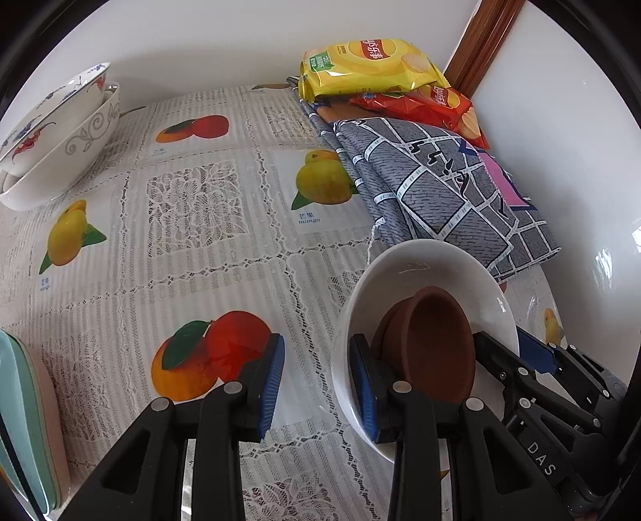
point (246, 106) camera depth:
24.4 cm
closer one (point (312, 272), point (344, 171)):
point (312, 272)
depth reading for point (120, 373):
11.3 cm
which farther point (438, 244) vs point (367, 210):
point (367, 210)
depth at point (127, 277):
13.8 cm
